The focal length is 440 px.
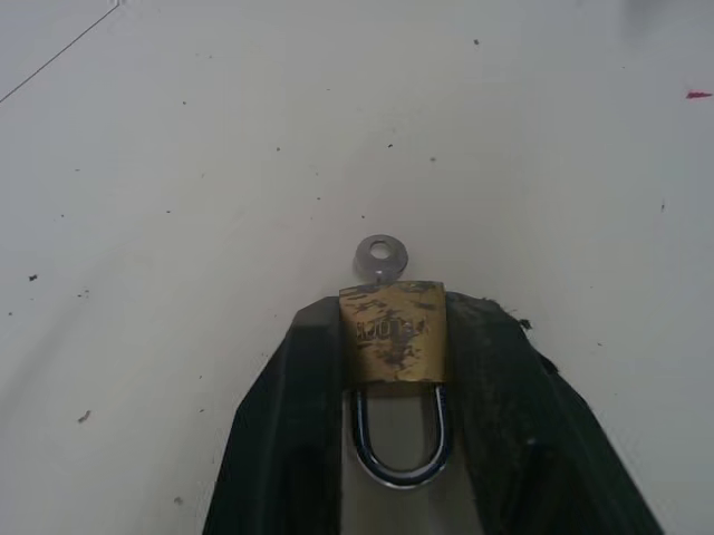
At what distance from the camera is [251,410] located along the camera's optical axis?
67 mm

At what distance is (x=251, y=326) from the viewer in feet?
0.35

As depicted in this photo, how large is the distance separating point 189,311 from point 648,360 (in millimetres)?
107

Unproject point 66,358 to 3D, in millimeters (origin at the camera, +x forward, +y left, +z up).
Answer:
(108, 71, -21)

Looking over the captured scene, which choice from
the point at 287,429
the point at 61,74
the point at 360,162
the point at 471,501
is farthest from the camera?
the point at 61,74

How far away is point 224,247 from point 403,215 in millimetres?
49

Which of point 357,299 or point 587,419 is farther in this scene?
point 357,299

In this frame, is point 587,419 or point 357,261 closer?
point 587,419

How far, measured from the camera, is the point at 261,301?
11.0 centimetres

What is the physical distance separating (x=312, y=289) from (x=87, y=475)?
0.206 feet

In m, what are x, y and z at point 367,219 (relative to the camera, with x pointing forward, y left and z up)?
(0.120, -0.003, 0.015)

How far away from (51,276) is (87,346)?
0.03 meters

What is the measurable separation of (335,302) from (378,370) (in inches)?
0.70

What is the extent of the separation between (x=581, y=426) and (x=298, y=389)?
0.04m

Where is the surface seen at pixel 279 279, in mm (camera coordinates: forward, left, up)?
(113, 19, -2)

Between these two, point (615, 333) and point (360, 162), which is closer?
point (615, 333)

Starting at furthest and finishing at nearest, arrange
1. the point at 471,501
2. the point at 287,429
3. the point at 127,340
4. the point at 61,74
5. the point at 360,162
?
the point at 61,74, the point at 360,162, the point at 127,340, the point at 471,501, the point at 287,429

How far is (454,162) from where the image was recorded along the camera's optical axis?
127 mm

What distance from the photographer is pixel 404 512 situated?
0.275 ft

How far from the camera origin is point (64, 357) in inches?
4.24

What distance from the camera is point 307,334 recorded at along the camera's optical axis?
8.0cm

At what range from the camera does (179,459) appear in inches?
3.65

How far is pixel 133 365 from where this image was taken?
10.5 cm
